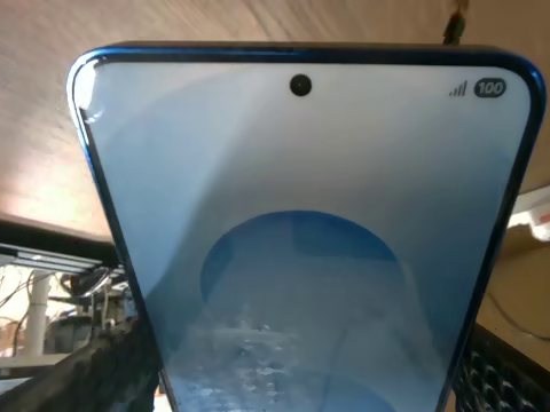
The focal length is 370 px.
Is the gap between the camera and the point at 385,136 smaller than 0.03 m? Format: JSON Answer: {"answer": false}
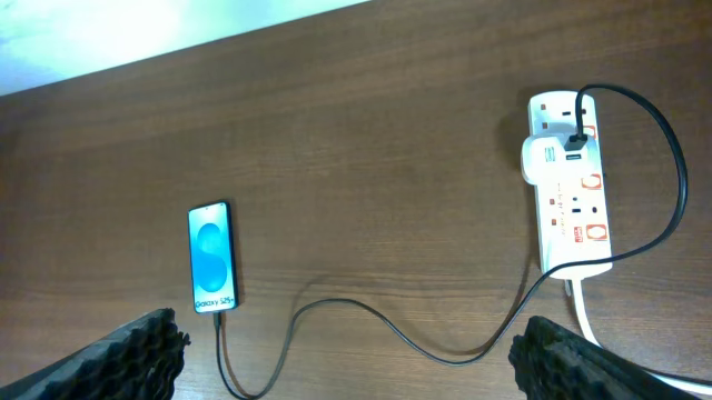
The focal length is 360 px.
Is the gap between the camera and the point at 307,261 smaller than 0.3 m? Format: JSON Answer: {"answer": false}
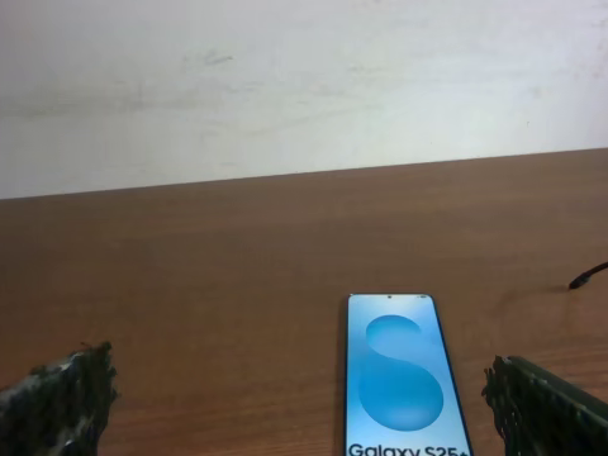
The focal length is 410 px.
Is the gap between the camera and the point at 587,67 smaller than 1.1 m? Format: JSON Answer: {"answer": true}
